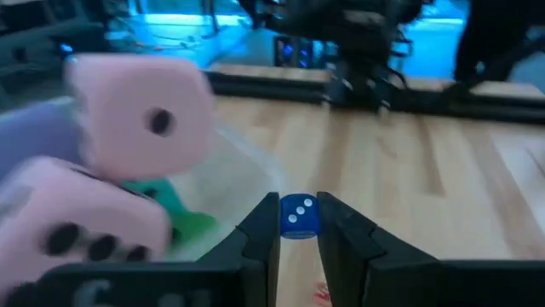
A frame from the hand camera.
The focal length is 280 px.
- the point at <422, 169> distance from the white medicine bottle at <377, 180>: Not found.
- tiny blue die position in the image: <298, 216>
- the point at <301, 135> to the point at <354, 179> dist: 5.3 inches.
